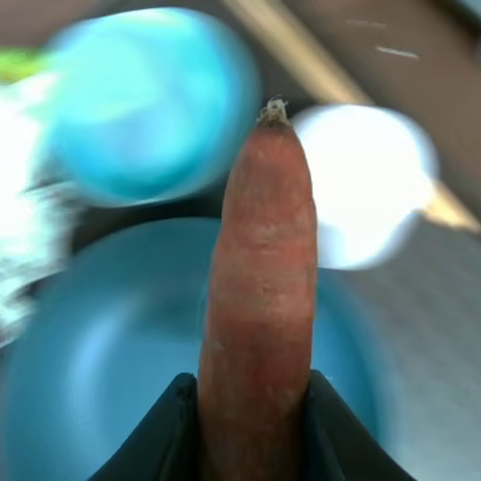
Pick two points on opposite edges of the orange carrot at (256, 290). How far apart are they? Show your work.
Physical span ≈ 1.9 cm
Endpoints: (210, 287), (315, 296)
Span in pixels = √((315 − 210)² + (296 − 287)²) = 105 px
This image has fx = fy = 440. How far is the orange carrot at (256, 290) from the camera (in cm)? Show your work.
Depth = focal length × physical span ÷ span in pixels = 440 × 1.9 ÷ 105 = 8.0 cm
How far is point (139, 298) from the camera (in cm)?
26.5
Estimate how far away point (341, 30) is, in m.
0.285
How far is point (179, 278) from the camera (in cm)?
26.1
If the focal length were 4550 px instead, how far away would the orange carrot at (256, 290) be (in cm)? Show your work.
Depth = focal length × physical span ÷ span in pixels = 4550 × 1.9 ÷ 105 = 82.3 cm
